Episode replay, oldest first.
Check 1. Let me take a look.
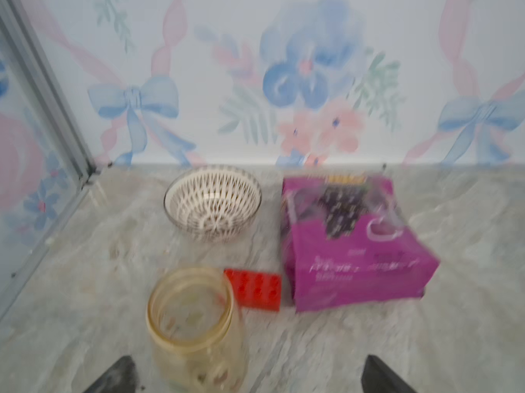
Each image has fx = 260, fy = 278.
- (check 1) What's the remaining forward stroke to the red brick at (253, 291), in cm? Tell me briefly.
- 13.7 cm in the pointing direction.
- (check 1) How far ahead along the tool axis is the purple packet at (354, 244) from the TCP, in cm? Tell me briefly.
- Around 13.9 cm forward.
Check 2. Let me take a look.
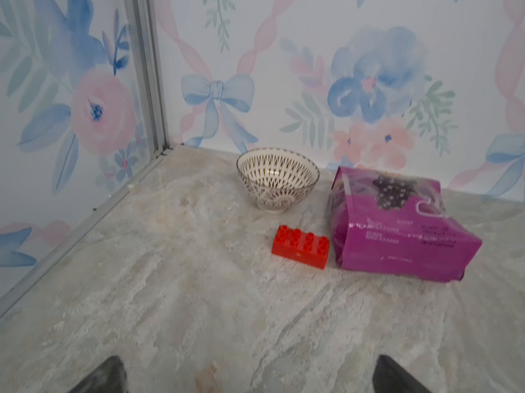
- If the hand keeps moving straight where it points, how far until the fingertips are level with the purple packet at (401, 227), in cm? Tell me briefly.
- Approx. 17.1 cm.
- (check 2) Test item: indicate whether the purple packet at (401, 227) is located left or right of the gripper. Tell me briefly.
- That's right.
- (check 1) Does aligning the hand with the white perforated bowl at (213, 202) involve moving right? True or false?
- false
